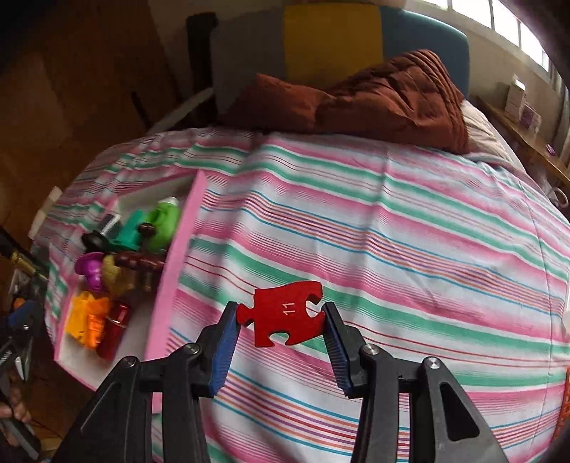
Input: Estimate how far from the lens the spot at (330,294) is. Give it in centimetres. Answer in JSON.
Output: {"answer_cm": 19.0}
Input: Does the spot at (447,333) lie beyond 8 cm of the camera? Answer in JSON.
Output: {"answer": true}
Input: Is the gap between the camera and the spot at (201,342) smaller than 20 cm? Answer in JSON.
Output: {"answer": true}
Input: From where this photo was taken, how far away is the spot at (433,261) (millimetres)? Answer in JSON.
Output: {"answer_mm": 192}
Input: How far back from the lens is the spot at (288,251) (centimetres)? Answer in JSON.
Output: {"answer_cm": 22.1}
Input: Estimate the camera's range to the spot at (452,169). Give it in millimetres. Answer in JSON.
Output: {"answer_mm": 262}
